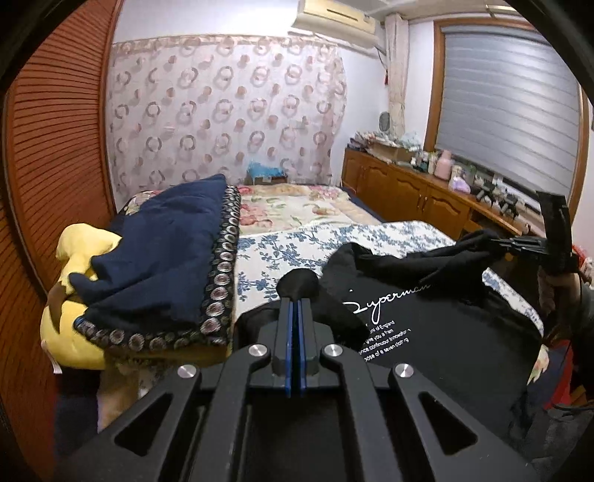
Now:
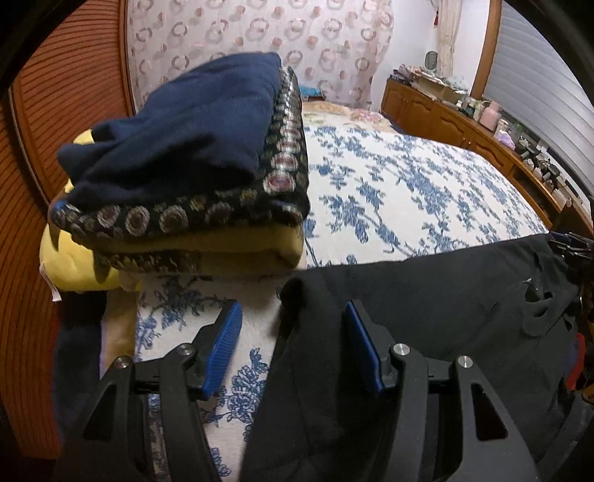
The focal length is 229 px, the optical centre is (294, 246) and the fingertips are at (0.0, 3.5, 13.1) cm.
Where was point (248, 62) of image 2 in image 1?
[195, 201]
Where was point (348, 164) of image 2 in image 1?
[282, 275]
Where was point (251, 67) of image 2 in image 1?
[195, 215]
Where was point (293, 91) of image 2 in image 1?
[232, 224]
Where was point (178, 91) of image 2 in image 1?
[147, 231]
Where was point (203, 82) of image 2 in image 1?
[164, 228]
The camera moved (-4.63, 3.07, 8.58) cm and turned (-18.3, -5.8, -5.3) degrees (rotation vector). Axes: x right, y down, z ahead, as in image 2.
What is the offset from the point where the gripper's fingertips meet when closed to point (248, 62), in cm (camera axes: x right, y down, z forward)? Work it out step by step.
Same point in image 1: (195, 201)
Lens distortion: too large to triangulate
Depth by eye ≈ 17.6 cm
Right of the camera ≈ -4.8 cm
Down from the camera ≈ -19.1 cm
From the fingertips = (right, down, depth) − fingertips = (-4.8, -19.1, 17.6) − (0.0, 3.5, 13.1) = (-4.8, -22.6, 4.5) cm
Between the fingers? no
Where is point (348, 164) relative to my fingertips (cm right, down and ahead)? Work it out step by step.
Same point in image 1: (282, 275)
Lens distortion: too large to triangulate
Depth by eye ≈ 24.9 cm
Right of the camera ≈ 6.4 cm
Down from the camera ≈ -9.6 cm
From the fingertips = (right, down, depth) − fingertips = (6.4, -9.6, 24.9) − (0.0, 3.5, 13.1) = (6.4, -13.1, 11.8) cm
Between the fingers? no
